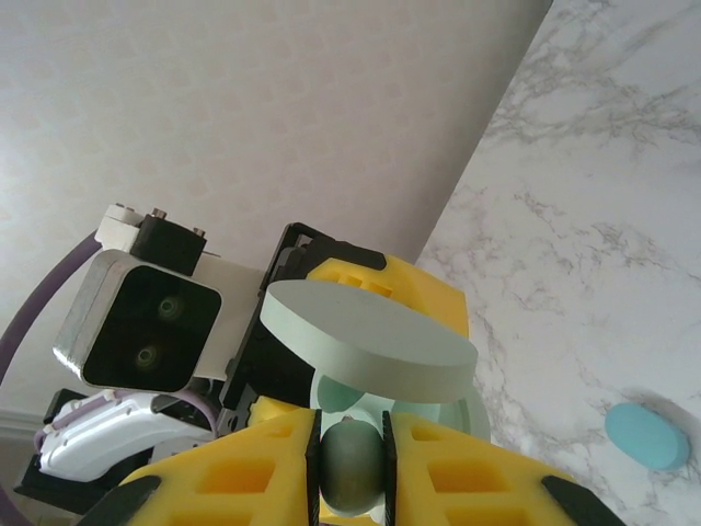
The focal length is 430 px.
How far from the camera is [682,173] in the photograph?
1.348 feet

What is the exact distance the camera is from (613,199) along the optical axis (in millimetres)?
464

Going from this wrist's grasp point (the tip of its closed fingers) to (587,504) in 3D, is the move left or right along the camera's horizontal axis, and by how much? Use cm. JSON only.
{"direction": "right", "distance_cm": 3.0}

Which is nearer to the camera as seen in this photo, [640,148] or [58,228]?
[640,148]

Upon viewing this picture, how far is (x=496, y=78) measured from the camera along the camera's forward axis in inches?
29.74

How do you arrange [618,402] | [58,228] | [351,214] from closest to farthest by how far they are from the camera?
[618,402] → [58,228] → [351,214]

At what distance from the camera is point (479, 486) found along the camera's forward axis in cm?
7.0

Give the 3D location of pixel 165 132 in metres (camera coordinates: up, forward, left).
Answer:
(0.185, 0.602, 0.263)

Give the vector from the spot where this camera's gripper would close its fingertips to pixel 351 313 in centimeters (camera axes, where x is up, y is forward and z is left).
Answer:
(2.4, 0.1, 0.1)

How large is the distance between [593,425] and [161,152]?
0.627 metres

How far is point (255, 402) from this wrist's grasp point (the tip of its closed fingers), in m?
0.085

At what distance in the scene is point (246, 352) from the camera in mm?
175

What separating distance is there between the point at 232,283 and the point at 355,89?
571mm

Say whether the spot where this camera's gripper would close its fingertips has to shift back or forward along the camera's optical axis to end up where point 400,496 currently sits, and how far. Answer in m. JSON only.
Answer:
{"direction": "back", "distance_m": 0.028}

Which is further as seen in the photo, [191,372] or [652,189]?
[652,189]

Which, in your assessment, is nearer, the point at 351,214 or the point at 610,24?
the point at 610,24

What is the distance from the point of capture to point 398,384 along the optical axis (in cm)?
7.6

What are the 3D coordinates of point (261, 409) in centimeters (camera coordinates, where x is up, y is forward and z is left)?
(-5.4, 15.9, 3.4)

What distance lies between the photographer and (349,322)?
0.293 feet

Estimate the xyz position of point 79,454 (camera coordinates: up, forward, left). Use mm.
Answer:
(-165, 365, 235)

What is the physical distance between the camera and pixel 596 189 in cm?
48.8

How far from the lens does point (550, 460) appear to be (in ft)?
1.411

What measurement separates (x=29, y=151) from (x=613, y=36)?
0.769 m

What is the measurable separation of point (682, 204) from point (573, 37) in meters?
0.329

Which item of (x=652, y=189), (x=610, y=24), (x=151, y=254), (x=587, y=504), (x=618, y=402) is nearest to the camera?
(x=587, y=504)

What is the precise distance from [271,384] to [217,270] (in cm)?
5.3

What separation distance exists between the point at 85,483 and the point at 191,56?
1.715 ft
